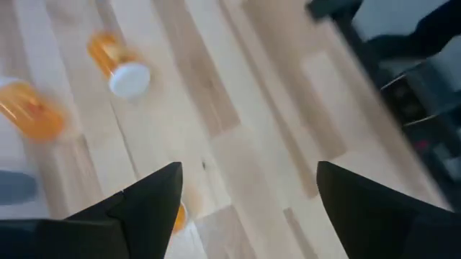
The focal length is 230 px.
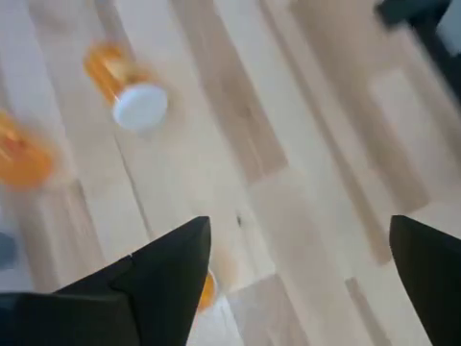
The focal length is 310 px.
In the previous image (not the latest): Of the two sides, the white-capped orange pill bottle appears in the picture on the left.
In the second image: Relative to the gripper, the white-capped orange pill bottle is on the left.
